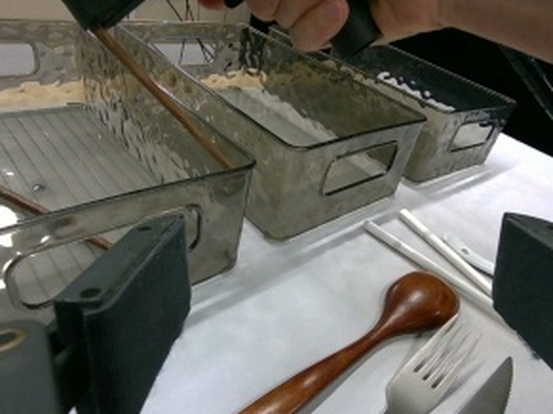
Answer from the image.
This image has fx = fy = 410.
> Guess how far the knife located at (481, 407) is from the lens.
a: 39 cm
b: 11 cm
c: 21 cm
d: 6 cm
c
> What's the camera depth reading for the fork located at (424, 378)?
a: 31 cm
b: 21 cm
b
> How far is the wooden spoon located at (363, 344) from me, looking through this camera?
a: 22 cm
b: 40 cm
a
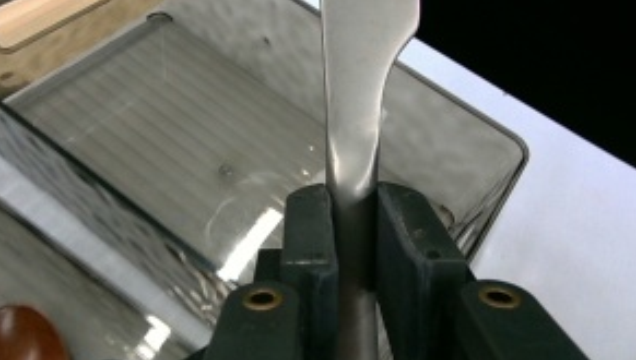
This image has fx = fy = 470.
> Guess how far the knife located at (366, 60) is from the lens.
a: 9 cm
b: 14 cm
a
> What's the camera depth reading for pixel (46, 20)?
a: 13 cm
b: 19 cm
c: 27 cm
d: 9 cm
c
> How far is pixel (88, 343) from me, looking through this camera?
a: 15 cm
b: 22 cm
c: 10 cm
b
